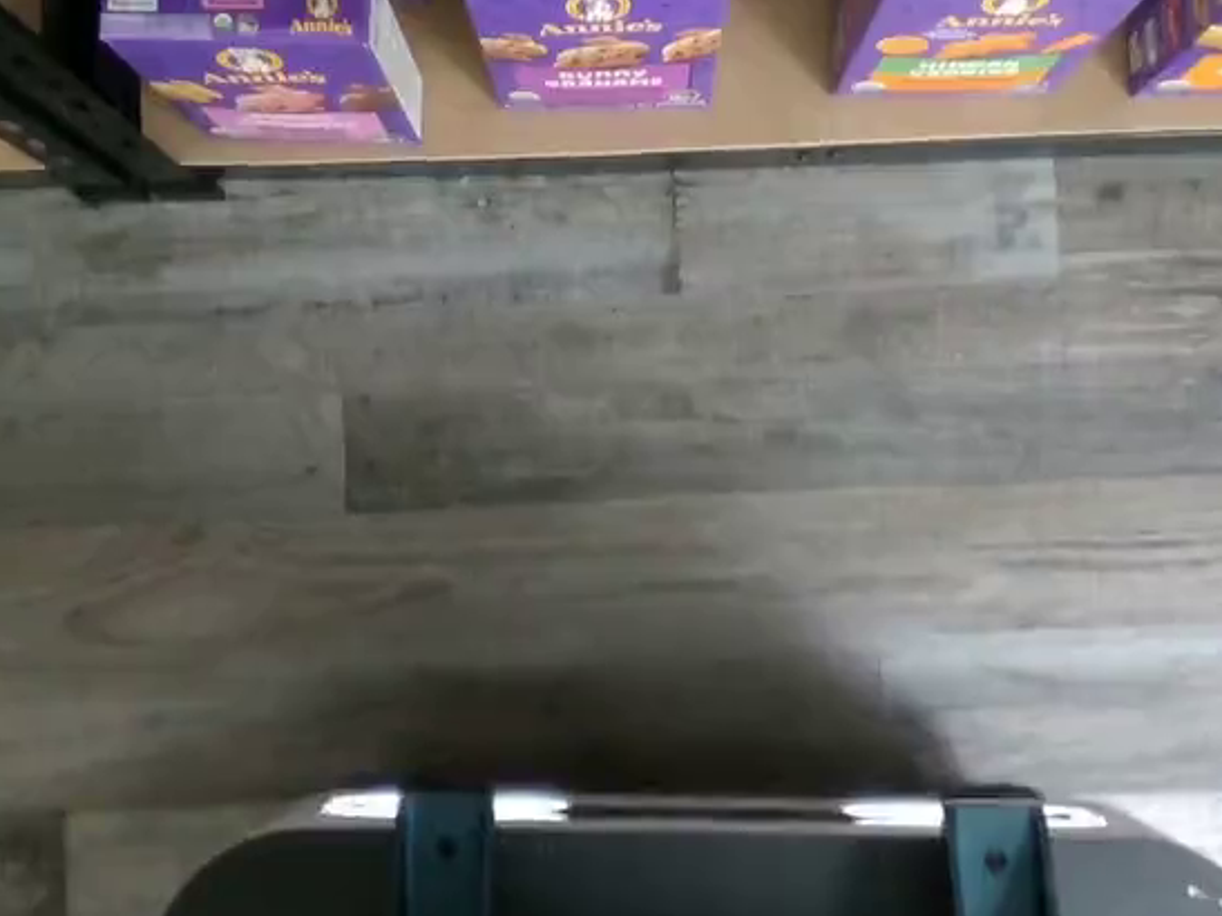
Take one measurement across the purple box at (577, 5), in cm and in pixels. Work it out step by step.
Actual size ≈ 13.9 cm
Opposite edges: (468, 5), (729, 5)
Size in pixels = 729 − 468 = 261 px
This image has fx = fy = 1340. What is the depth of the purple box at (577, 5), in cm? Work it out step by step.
Depth = focal length × actual size / size in pixels = 1340 × 13.9 / 261 = 71.4 cm
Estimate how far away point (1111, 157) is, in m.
0.944
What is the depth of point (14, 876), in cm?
93.4
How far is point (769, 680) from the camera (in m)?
0.923
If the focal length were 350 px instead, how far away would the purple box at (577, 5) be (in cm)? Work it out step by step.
Depth = focal length × actual size / size in pixels = 350 × 13.9 / 261 = 18.6 cm
